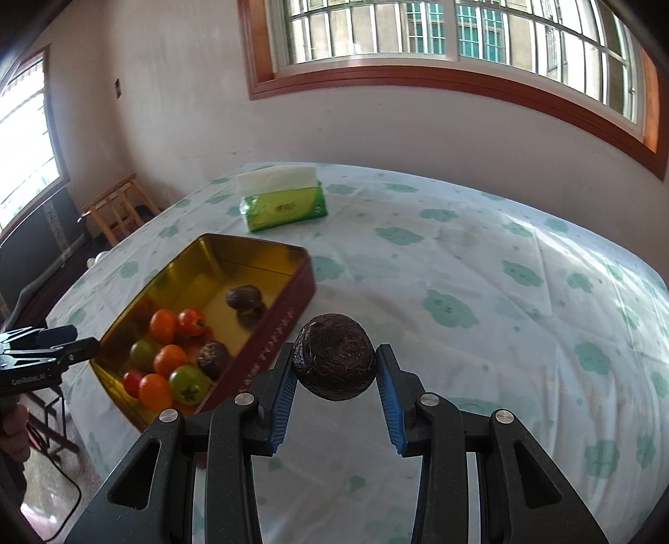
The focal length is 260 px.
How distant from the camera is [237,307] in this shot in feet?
0.84

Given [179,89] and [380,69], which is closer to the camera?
[380,69]

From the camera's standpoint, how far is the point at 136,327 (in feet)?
0.78

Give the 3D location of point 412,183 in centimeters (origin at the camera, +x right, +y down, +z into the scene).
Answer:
(16.3, -21.1, 49.9)

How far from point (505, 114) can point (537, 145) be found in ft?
0.40

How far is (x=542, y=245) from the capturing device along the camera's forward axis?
1.060ft

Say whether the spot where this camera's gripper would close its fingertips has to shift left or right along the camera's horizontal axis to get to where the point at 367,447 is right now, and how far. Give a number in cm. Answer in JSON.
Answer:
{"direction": "right", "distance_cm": 2.3}

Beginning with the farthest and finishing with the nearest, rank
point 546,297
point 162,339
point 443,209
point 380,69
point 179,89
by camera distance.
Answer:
point 179,89 → point 380,69 → point 443,209 → point 546,297 → point 162,339

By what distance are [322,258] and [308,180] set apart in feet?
0.46

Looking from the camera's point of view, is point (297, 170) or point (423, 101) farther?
point (423, 101)

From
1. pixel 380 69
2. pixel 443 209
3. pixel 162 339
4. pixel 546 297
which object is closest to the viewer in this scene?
pixel 162 339

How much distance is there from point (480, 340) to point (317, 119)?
86.2cm

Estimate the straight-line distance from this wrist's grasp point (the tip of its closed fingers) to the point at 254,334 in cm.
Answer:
8.9

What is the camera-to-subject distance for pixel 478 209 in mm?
407

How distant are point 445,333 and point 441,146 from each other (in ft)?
2.08

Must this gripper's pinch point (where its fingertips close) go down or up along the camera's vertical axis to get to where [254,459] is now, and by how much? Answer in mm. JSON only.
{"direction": "down", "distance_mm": 101}

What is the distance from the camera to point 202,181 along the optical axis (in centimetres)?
134.1

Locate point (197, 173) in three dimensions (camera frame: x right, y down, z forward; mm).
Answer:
(-846, -675, 1316)

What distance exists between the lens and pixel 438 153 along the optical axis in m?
0.65

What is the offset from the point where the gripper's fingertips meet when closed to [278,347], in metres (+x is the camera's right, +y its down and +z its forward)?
(-0.054, 0.024, 0.103)

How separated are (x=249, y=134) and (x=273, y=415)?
1177 mm

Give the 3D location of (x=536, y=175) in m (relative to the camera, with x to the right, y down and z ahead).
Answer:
(0.568, -0.305, 0.515)

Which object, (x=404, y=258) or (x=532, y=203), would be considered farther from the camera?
(x=532, y=203)

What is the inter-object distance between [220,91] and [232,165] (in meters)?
0.40

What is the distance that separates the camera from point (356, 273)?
30.7cm

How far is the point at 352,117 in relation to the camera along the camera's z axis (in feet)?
2.33

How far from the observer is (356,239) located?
359 millimetres
